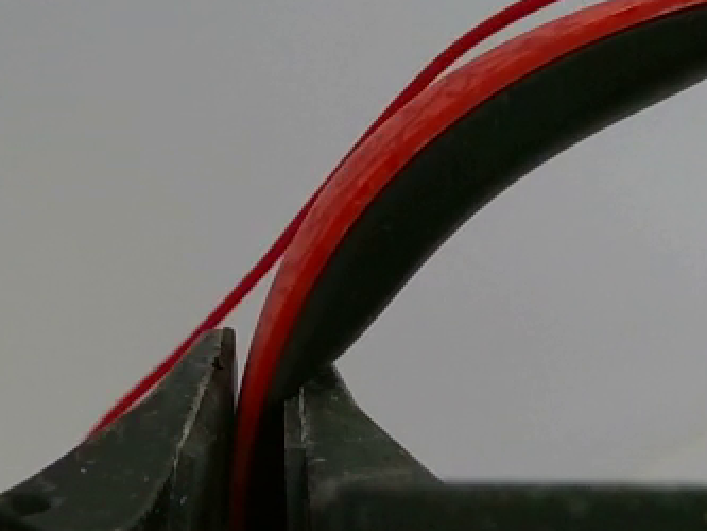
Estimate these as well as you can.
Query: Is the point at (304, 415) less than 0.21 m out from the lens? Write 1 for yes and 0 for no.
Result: 1
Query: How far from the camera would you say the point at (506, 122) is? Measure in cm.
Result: Its depth is about 11.3 cm.
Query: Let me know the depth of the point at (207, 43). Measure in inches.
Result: About 23.3 in from the camera.
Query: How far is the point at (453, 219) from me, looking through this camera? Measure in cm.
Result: Estimated at 11.5 cm.
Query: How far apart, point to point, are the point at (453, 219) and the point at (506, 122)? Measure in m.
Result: Looks like 0.015 m.
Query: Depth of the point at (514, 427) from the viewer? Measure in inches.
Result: That's 35.1 in.
